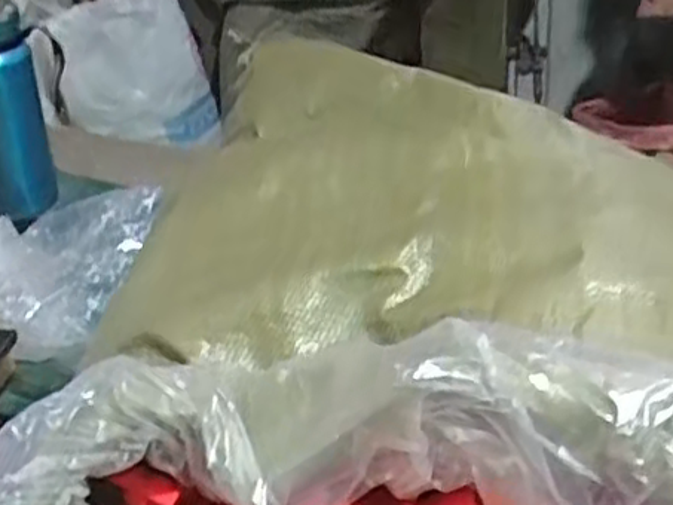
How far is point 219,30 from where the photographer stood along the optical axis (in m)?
1.46

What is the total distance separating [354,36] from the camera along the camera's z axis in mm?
1529

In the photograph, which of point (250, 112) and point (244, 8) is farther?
point (244, 8)

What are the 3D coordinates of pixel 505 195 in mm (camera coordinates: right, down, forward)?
(108, -37, 601)

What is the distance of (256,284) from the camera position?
1.957 ft

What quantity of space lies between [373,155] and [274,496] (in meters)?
0.30

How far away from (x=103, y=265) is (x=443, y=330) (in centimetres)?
34.9

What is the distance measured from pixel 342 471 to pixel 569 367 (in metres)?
0.12

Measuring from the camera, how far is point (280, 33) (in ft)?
4.93

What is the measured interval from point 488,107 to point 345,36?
0.87 m

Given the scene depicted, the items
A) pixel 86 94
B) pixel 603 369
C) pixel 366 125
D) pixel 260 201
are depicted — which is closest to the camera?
pixel 603 369

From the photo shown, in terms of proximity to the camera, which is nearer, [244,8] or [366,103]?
[366,103]

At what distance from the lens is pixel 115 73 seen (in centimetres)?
129.3

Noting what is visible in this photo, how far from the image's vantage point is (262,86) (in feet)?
2.61

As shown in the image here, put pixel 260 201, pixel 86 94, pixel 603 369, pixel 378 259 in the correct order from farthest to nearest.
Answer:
1. pixel 86 94
2. pixel 260 201
3. pixel 378 259
4. pixel 603 369

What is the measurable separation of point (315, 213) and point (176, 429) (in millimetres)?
205

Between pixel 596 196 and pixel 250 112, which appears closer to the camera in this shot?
pixel 596 196

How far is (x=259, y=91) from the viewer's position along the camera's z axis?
0.79 metres

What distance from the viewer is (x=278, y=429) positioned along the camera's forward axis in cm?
48.6

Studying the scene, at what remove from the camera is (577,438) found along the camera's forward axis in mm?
433

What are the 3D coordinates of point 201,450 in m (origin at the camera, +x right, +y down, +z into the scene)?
(-0.070, 0.103, 0.482)

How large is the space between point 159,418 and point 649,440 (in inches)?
9.18

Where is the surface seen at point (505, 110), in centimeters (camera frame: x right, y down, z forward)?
(12.7, -10.7, 70.7)
